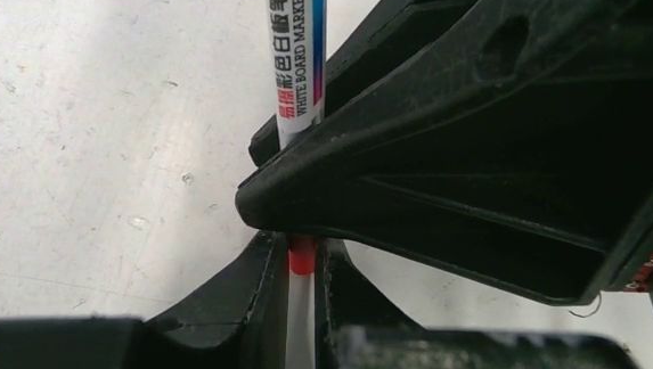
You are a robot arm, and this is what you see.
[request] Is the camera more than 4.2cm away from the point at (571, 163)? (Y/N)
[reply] Y
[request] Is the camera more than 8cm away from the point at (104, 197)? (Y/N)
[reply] Y
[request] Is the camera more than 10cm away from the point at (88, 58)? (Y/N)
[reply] Y
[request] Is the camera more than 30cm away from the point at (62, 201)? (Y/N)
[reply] N
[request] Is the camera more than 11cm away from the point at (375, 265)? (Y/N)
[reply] Y
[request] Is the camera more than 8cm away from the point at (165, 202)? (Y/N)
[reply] Y
